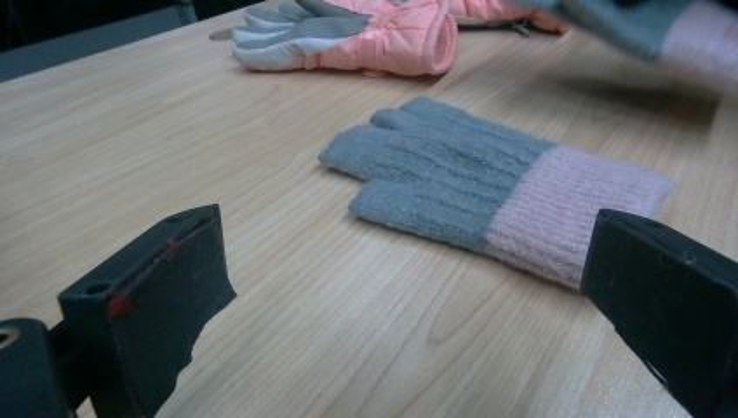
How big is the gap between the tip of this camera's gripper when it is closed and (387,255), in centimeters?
5.4

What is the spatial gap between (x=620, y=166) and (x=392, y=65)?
0.583 ft

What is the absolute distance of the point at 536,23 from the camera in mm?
355

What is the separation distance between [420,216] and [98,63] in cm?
40.5

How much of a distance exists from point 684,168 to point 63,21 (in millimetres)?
1756

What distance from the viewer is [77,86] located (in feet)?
1.127

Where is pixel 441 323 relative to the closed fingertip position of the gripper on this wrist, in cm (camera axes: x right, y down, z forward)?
(1.7, 3.5, 2.6)

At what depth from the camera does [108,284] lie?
61 mm

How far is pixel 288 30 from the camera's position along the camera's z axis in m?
0.328

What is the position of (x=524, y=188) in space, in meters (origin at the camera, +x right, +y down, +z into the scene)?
(0.069, -0.009, 0.168)

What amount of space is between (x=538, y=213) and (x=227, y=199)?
15.4 cm

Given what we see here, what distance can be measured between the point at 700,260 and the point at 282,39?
12.74 inches

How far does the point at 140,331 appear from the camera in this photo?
0.212 ft

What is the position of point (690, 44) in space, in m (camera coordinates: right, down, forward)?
(0.176, -0.090, 0.206)

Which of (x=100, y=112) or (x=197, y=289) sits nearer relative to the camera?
(x=197, y=289)

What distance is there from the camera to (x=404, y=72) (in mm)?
291

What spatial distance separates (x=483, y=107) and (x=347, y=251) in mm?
157

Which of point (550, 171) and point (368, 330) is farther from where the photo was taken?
point (550, 171)

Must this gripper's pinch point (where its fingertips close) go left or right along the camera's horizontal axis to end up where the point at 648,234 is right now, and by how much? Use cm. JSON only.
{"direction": "right", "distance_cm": 4.4}

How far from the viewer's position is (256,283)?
0.522ft

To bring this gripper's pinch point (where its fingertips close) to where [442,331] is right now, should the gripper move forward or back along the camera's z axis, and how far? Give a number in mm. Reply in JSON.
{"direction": "forward", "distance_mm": 24}

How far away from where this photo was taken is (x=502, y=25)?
37.8 cm

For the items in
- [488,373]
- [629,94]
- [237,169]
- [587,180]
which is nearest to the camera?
[488,373]

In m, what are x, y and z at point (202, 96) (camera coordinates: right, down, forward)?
(-0.136, -0.092, 0.307)

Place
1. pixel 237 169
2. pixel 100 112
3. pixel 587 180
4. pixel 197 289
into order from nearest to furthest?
pixel 197 289 → pixel 587 180 → pixel 237 169 → pixel 100 112

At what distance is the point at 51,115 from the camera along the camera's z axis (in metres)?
0.301

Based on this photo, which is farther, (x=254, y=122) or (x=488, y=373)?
(x=254, y=122)
